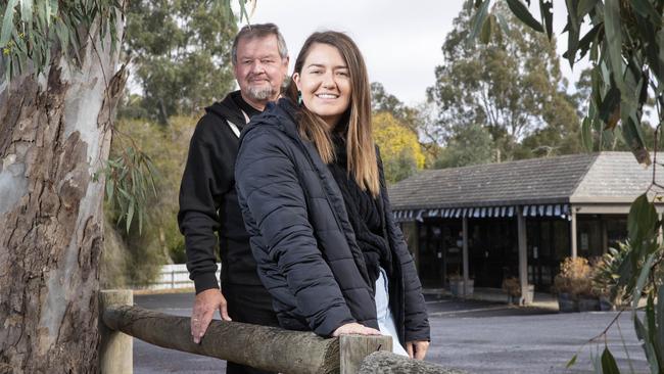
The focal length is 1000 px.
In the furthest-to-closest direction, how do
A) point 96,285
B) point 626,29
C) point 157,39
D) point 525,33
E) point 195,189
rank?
point 525,33, point 157,39, point 96,285, point 195,189, point 626,29

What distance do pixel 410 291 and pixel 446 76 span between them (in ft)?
152

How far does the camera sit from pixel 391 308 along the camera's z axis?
287 cm

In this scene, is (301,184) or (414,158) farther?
(414,158)

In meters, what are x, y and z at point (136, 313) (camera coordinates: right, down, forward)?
(-0.78, 0.51, 4.00)

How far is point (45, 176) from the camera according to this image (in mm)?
3857

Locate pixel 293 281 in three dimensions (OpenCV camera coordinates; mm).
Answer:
(-94, 233, 2461)

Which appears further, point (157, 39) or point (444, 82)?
point (444, 82)

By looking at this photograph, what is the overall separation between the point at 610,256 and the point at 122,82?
16.2 m

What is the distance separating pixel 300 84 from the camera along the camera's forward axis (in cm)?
285

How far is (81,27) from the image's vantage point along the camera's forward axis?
407cm

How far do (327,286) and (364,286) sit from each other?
0.56 feet

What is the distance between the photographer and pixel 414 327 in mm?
2908

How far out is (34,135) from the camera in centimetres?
383

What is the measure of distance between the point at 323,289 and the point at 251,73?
1.42 m

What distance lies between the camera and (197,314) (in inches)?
129

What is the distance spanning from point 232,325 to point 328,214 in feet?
2.23

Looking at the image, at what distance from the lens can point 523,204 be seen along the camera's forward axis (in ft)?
72.0

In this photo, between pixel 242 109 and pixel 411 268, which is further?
pixel 242 109

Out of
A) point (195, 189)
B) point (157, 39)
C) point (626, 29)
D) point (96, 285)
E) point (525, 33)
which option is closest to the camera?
point (626, 29)

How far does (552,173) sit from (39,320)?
66.9 ft

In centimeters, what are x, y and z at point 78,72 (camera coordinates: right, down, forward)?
(-102, -46, 400)

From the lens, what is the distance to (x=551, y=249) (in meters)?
24.3
